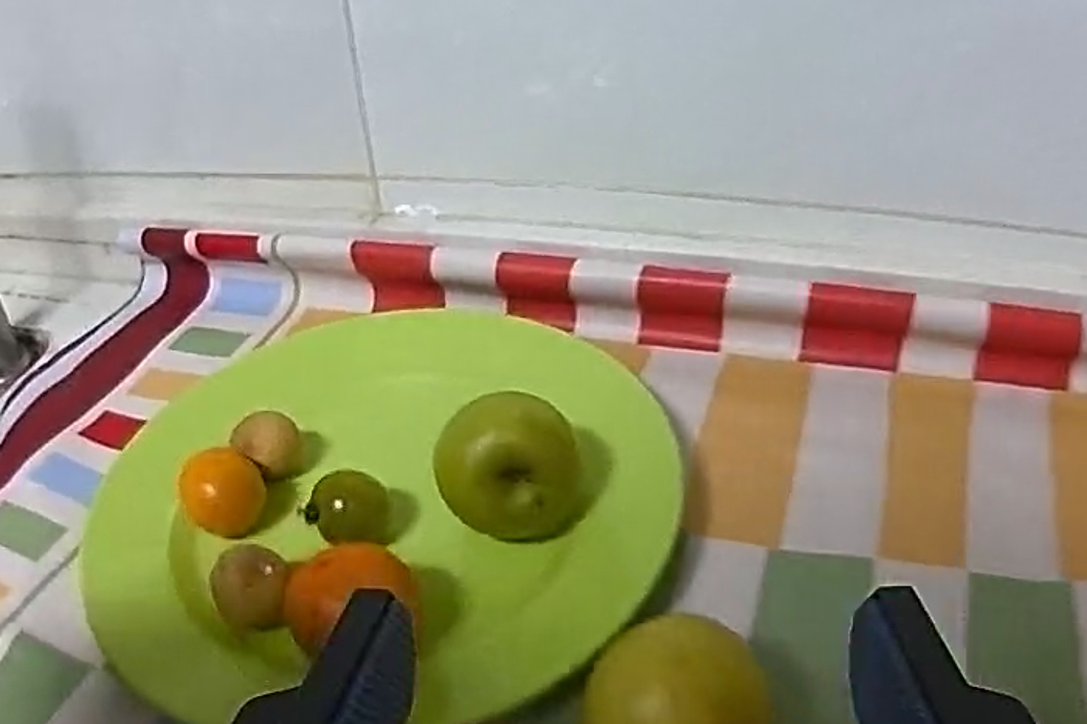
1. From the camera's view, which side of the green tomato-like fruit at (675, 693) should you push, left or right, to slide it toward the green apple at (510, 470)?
right
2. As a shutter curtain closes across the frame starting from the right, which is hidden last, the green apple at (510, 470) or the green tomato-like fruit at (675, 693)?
the green apple
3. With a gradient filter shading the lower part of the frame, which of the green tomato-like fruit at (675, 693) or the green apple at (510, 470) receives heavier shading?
the green tomato-like fruit
